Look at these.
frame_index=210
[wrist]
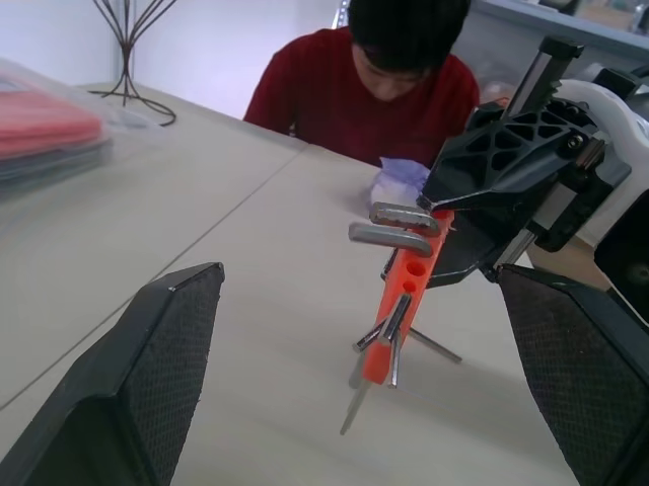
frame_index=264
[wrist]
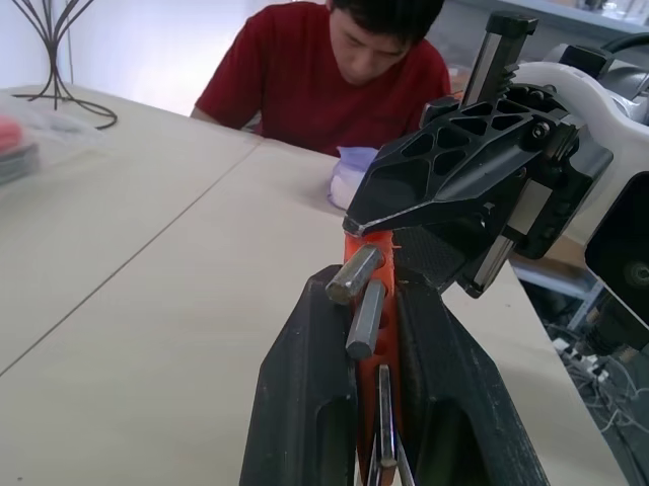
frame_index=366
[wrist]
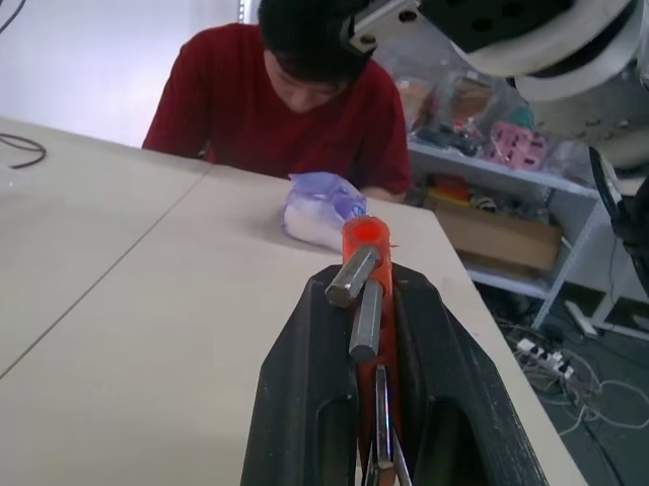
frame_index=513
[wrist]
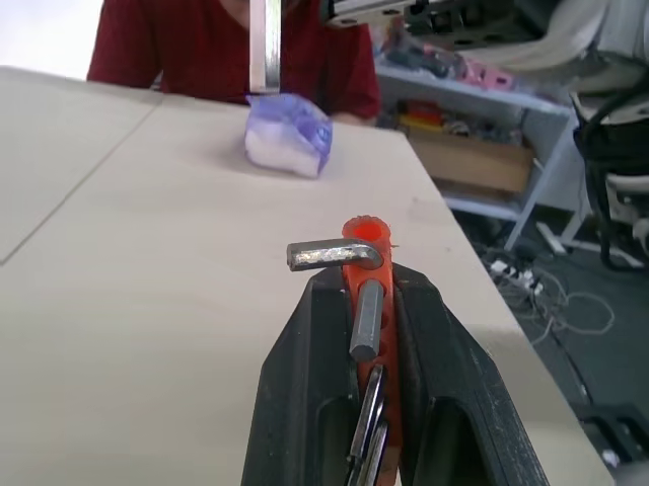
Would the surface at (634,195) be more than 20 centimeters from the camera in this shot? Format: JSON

{"result": true}

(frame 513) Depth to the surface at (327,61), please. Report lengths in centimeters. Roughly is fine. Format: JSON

{"result_cm": 81}

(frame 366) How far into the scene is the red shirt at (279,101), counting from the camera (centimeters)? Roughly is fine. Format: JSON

{"result_cm": 79}

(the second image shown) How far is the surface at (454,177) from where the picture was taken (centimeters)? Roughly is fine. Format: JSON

{"result_cm": 9}

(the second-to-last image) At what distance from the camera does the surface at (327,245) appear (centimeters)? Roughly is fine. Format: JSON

{"result_cm": 49}

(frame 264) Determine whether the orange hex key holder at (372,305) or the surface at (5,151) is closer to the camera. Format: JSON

{"result": "orange hex key holder at (372,305)"}

